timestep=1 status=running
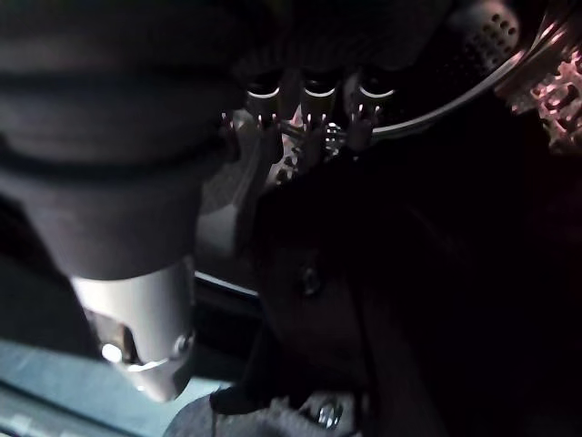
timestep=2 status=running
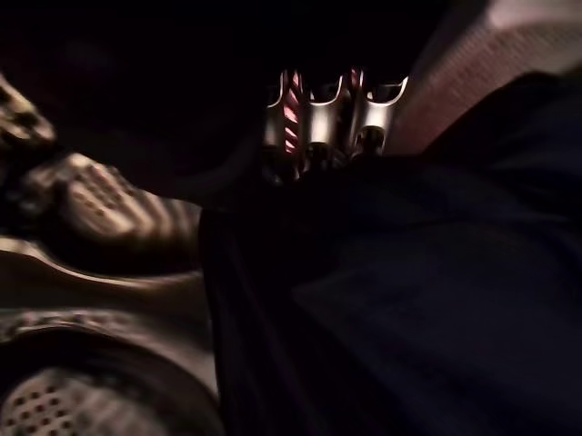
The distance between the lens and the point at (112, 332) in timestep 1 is 77mm.
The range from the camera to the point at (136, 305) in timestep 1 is 73mm.
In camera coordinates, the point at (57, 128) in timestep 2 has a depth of 74mm.
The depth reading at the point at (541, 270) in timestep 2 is 65mm.
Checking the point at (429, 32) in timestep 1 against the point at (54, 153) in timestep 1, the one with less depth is the point at (54, 153) in timestep 1.
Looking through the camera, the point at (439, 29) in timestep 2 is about 68mm away.
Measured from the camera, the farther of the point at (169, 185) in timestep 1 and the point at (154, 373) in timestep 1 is the point at (154, 373) in timestep 1.
